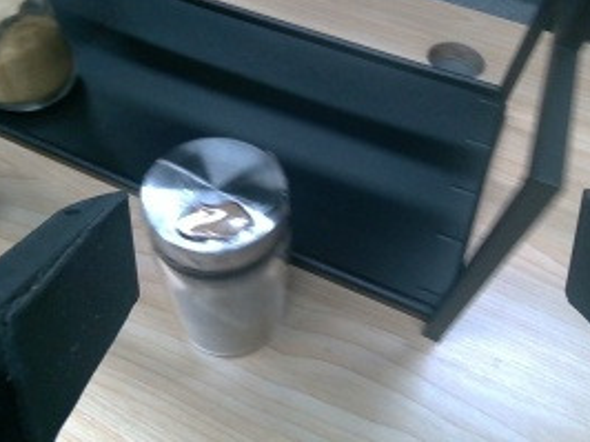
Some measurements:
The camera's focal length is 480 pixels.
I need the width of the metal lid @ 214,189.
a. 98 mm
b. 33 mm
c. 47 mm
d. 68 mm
c. 47 mm
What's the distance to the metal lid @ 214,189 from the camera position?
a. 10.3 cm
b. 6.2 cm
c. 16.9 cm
c. 16.9 cm
